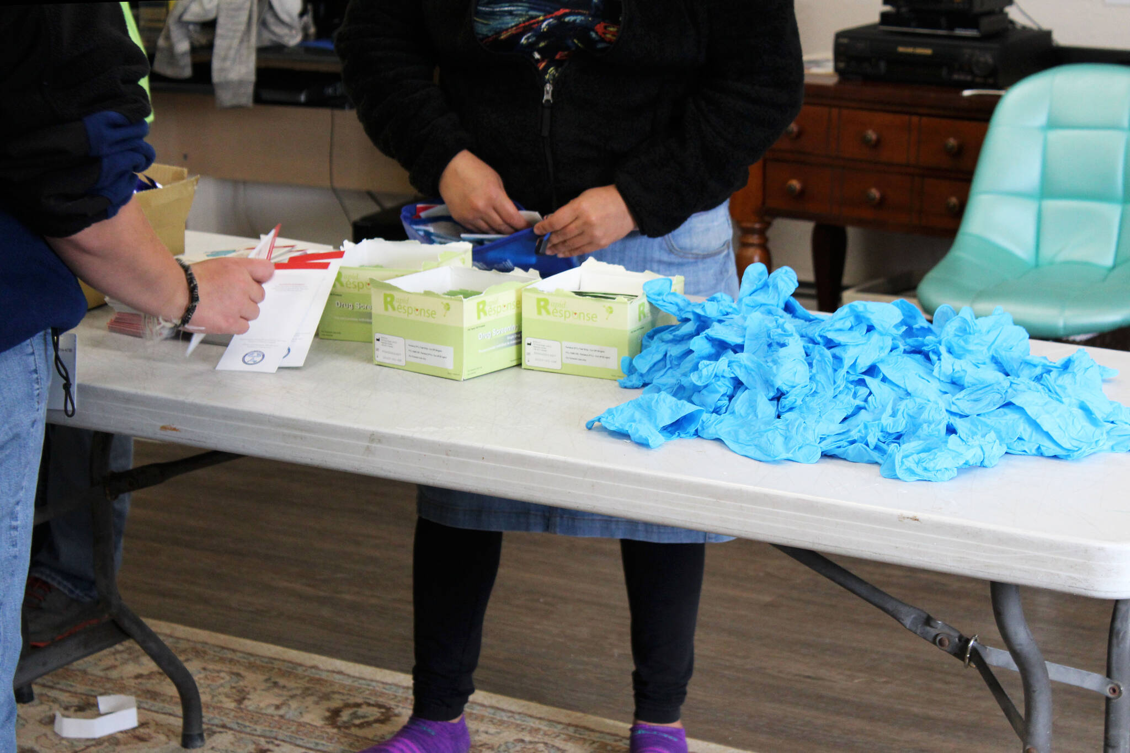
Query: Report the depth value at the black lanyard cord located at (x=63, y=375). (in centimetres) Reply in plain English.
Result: From the lens, the black lanyard cord located at (x=63, y=375) is about 205.8 cm away.
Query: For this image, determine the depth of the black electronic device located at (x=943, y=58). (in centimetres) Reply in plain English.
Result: The black electronic device located at (x=943, y=58) appears at a camera distance of 375.3 cm.
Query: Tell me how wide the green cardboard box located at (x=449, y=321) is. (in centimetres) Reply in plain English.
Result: To fit around the green cardboard box located at (x=449, y=321), the fingers should spread 17.9 cm.
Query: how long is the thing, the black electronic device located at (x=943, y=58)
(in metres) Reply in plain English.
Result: Along its longest axis, the black electronic device located at (x=943, y=58) measures 0.467 m.
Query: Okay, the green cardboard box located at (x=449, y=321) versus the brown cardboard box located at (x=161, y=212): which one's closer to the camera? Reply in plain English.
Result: In this photo, of the green cardboard box located at (x=449, y=321) and the brown cardboard box located at (x=161, y=212), the one closer to the camera is the green cardboard box.
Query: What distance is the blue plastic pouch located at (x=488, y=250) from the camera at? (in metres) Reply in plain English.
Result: Seen from the camera, the blue plastic pouch located at (x=488, y=250) lies at a depth of 2.368 m.
